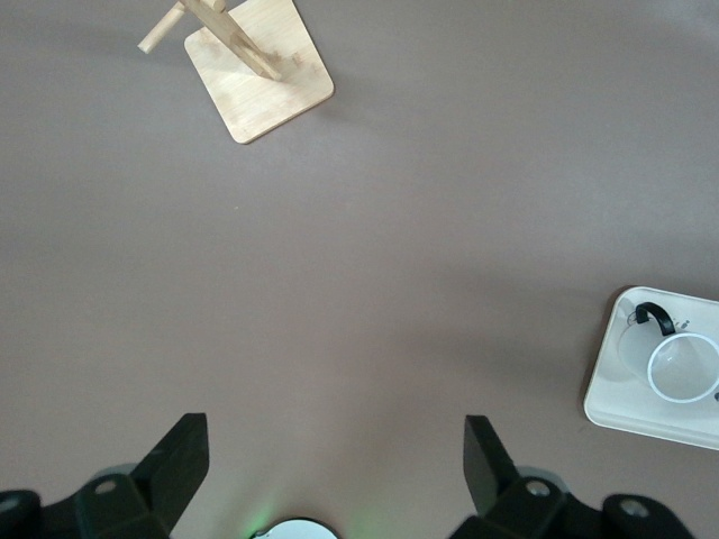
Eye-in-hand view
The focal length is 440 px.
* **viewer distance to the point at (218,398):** 69cm
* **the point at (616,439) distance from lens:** 67cm
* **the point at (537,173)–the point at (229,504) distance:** 72cm
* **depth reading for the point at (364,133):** 62cm
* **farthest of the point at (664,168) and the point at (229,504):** The point at (229,504)
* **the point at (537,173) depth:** 61cm
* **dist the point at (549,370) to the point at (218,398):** 52cm
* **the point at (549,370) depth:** 66cm
